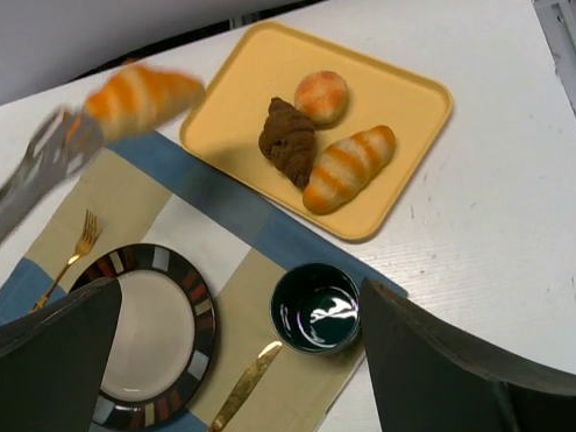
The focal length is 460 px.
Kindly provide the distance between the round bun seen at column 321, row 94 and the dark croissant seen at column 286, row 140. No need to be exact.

8 cm

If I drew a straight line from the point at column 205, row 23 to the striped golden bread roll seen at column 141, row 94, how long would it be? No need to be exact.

33 cm

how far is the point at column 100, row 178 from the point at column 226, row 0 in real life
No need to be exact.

31 cm

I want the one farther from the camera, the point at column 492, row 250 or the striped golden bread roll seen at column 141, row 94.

the point at column 492, row 250

